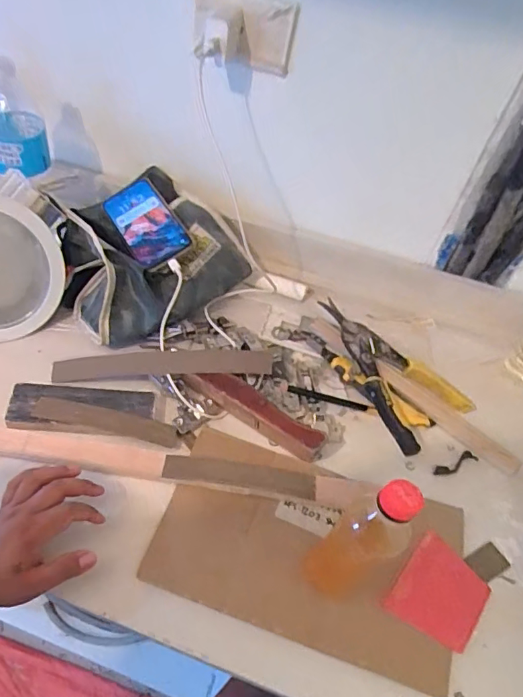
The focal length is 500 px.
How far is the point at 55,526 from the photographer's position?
427 millimetres

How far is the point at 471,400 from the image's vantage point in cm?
69.5

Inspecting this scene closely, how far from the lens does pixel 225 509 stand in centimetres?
52.7

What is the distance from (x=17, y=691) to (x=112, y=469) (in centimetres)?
92.6

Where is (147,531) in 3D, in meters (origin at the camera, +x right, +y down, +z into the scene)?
(-0.122, 0.198, 0.492)

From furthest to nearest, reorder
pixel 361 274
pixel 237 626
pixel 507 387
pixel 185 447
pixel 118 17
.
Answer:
pixel 361 274 > pixel 507 387 > pixel 118 17 > pixel 185 447 > pixel 237 626

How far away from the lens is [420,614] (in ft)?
1.597

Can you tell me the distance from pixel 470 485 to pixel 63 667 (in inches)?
41.35

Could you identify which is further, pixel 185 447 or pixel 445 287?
pixel 445 287

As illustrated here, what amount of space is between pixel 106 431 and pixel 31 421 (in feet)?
0.296

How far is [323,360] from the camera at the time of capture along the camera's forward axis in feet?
2.281

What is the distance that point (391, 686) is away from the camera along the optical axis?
1.451 ft

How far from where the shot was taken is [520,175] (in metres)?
0.665

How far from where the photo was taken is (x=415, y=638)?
18.52 inches

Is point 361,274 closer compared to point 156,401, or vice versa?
point 156,401

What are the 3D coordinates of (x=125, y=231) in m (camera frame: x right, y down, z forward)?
(-0.196, -0.155, 0.713)

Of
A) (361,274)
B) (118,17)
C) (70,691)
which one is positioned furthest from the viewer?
(70,691)

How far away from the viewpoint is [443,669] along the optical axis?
1.496ft

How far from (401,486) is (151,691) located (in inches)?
40.27

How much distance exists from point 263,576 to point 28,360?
411 millimetres

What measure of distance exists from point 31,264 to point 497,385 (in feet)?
2.108

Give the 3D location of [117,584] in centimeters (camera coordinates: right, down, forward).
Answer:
(-14.3, 23.7, 44.9)

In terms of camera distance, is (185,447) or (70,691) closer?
(185,447)
